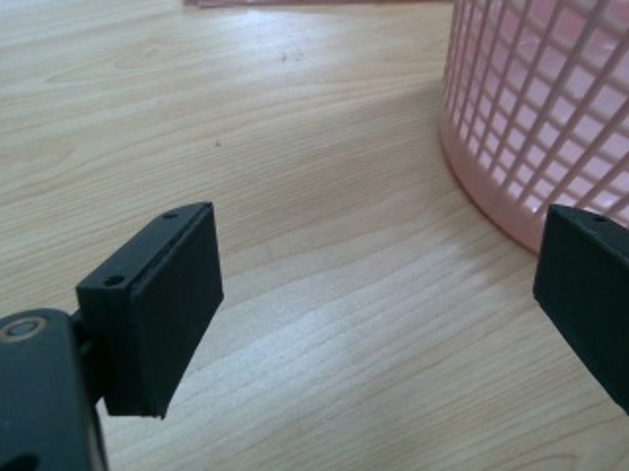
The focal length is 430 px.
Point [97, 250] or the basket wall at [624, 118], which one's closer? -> The basket wall at [624, 118], I think.
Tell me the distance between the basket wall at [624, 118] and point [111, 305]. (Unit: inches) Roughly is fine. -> 6 inches or so.
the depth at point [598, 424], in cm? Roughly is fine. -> I'd estimate 16 centimetres.
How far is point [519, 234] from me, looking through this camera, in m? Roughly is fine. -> Approximately 0.20 metres.
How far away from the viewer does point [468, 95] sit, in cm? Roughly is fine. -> 18 centimetres or so.
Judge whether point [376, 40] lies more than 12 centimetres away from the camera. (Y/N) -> Y
